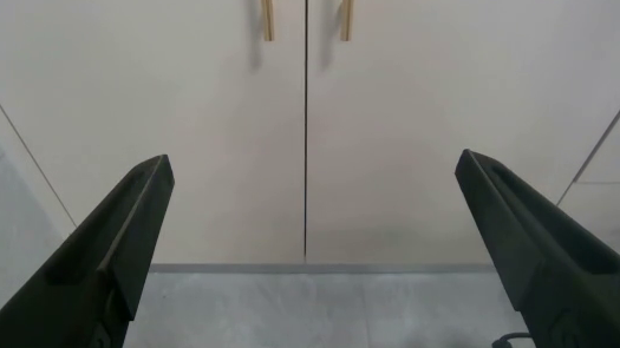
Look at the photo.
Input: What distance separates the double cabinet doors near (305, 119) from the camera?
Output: I'd say 47.1 cm.
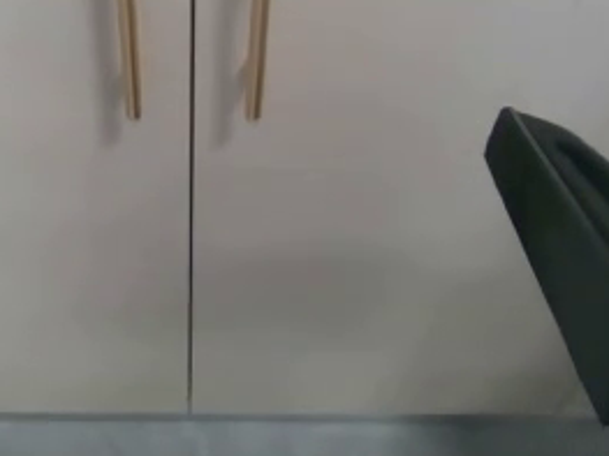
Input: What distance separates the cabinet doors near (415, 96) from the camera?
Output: I'd say 50.9 cm.
